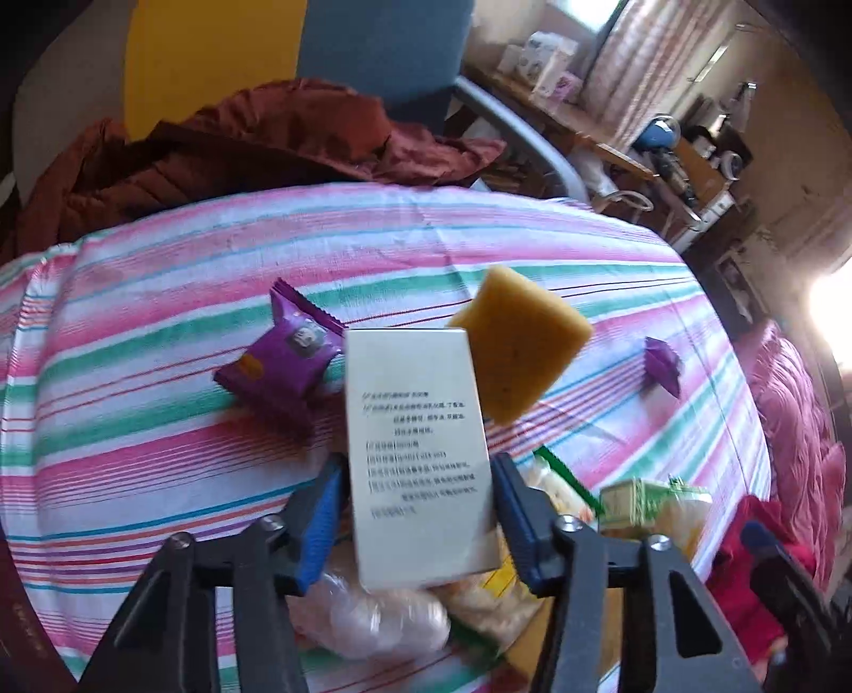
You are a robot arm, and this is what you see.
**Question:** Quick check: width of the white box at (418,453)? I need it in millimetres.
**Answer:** The width across the white box at (418,453) works out to 48mm.

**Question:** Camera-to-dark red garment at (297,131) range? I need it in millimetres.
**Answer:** The dark red garment at (297,131) lies at roughly 249mm from the camera.

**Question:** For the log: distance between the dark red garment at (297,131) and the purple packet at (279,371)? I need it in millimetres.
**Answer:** Straight-line distance, the dark red garment at (297,131) to the purple packet at (279,371): 277mm.

